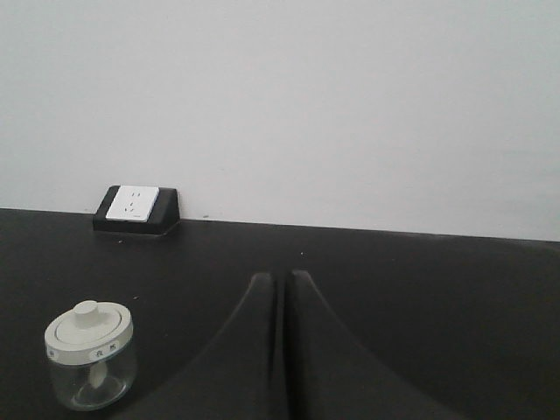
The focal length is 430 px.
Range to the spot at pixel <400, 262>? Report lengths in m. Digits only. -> 0.750
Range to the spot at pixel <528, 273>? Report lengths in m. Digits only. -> 0.722
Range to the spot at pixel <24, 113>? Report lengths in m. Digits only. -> 0.916
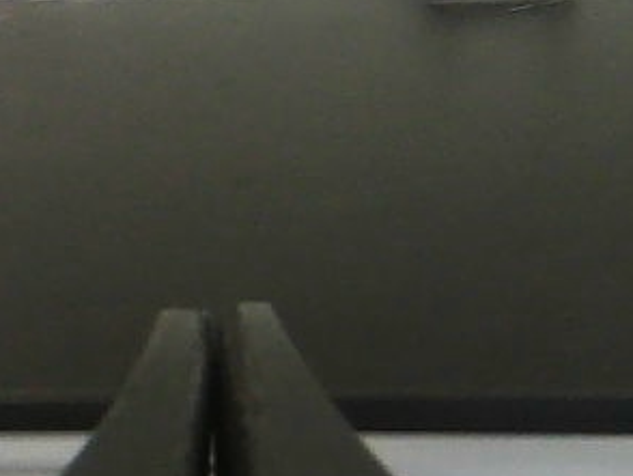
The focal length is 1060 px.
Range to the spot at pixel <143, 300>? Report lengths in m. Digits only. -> 0.599
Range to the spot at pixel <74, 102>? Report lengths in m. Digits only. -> 0.834
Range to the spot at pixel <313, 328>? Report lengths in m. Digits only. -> 0.573
